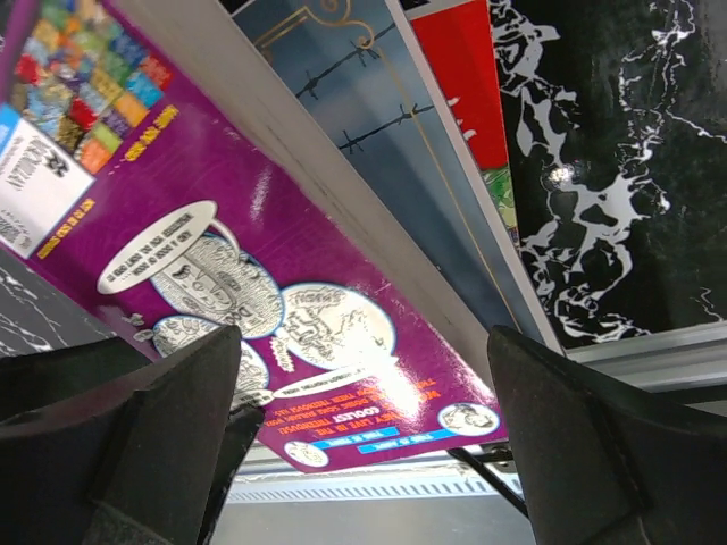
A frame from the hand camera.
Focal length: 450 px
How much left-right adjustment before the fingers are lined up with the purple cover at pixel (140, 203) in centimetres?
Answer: left: 6.7 cm
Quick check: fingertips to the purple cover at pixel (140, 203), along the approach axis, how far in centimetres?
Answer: 2.2 cm
